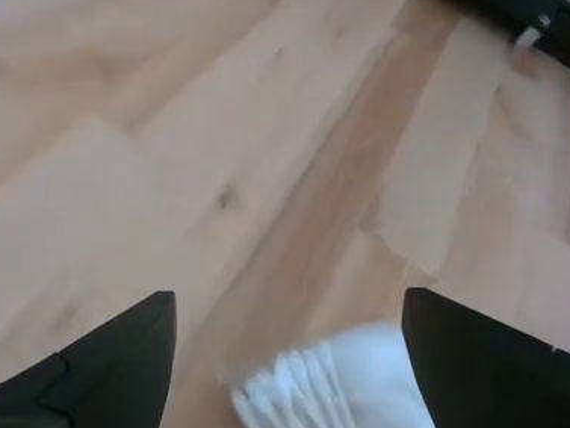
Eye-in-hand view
which way to nudge the arm for the packet located at (346, 409), left or right

Right!

I need the approach-axis distance from the fingertips to the packet located at (346, 409). Answer in mm.

Still 35 mm.

For the tool to point directly at the packet located at (346, 409), does it move up or down in the camera picture?

I'd say down.

